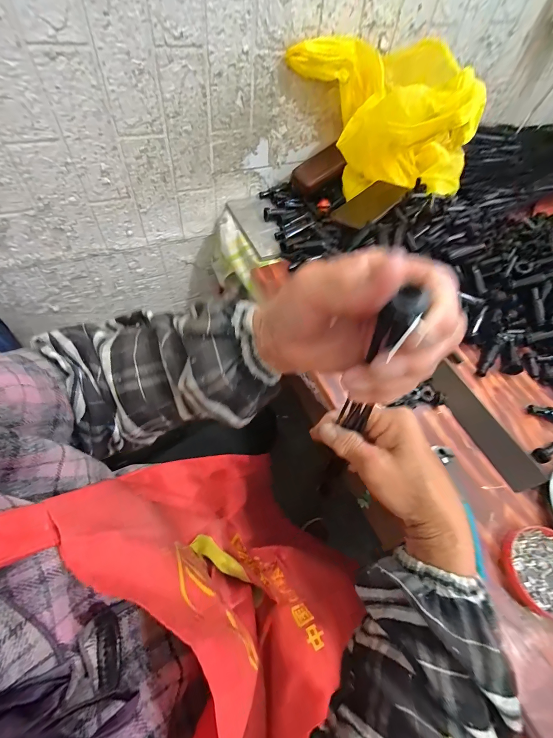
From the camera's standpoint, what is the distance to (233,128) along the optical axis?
55.7 cm

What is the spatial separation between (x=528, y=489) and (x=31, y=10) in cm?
83.0

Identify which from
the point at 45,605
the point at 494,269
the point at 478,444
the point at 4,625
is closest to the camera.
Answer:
the point at 4,625

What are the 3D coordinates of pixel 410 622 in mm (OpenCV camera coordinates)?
(90, 170, 205)

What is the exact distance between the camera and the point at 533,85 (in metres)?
0.767

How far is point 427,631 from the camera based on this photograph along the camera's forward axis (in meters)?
0.199

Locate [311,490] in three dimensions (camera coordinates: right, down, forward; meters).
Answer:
(0.088, 0.308, 0.774)

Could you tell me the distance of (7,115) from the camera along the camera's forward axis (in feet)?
1.406

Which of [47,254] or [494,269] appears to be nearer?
[494,269]

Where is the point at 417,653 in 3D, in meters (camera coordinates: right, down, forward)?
(0.087, 0.177, 0.190)

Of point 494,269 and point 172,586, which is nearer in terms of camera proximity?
point 172,586

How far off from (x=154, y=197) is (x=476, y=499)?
0.716 meters

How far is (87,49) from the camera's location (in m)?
0.410

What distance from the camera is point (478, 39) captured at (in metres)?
0.626

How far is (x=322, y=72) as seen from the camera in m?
0.513

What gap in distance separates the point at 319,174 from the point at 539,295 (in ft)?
1.518

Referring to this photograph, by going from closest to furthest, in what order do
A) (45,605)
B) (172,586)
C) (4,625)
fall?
(4,625) → (45,605) → (172,586)

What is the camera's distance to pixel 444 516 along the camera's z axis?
8.37 inches

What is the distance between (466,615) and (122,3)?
72.9cm

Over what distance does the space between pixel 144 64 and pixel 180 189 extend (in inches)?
7.15

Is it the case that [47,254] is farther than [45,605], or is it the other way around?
[47,254]

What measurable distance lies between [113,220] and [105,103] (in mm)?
185

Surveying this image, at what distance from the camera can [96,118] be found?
470mm
